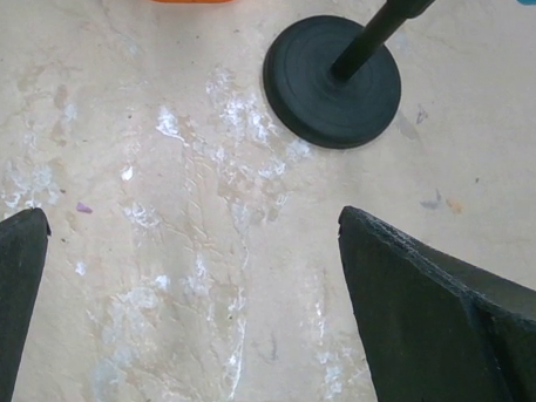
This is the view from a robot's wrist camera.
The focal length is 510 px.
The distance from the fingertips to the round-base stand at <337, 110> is 26 cm.
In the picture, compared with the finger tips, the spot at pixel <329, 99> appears higher.
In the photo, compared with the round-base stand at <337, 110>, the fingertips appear lower.
